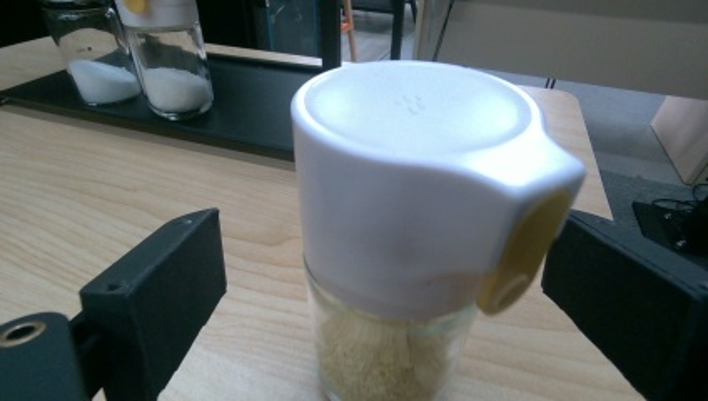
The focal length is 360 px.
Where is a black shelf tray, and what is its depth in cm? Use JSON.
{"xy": [246, 126], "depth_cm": 32.8}
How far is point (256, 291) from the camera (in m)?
0.200
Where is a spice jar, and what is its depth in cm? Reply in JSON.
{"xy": [161, 20], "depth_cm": 28.0}
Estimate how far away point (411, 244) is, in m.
0.075
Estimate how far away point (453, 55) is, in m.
1.456
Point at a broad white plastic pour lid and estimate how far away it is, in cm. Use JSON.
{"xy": [436, 174], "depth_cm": 6.4}
